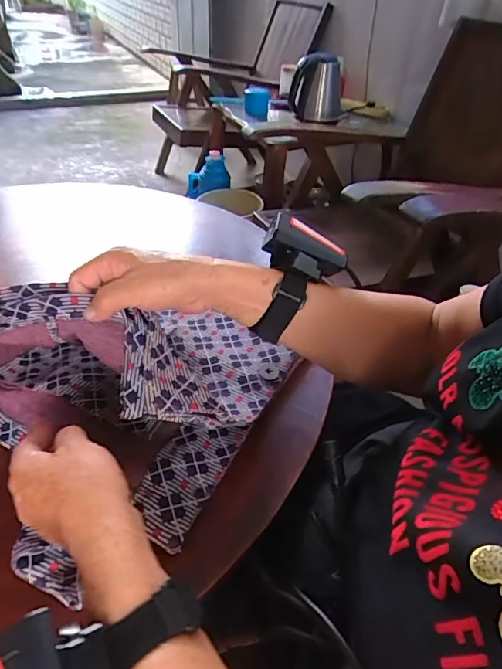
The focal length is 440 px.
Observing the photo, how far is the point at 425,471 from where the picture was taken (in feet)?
0.817

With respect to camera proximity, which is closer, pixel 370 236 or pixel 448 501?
pixel 448 501

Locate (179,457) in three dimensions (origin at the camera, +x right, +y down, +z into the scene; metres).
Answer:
(-0.060, 0.103, 0.369)

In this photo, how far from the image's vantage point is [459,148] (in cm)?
109.1

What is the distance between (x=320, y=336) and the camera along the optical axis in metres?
0.370

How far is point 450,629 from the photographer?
7.06 inches

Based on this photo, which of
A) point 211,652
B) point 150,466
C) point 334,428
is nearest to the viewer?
point 211,652

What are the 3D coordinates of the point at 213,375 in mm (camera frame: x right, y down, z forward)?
(-37, 40, 435)

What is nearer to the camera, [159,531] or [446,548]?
[446,548]

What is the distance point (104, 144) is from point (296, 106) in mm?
1291

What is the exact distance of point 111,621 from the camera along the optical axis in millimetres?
209

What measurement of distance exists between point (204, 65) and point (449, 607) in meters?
2.041

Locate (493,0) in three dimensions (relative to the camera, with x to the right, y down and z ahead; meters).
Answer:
(0.624, -0.861, 1.135)

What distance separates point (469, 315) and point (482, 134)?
960 mm

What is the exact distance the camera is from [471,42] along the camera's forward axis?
106.5cm

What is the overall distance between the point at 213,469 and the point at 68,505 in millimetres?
140

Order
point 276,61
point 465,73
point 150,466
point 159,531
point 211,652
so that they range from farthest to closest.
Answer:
point 276,61, point 465,73, point 150,466, point 159,531, point 211,652

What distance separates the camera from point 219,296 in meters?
0.358

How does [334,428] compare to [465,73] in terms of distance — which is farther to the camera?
[465,73]

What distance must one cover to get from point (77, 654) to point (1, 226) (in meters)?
0.690

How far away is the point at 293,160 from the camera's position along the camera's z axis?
1.657 metres

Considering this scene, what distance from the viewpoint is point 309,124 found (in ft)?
4.101

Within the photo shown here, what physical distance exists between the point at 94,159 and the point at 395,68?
139.2cm
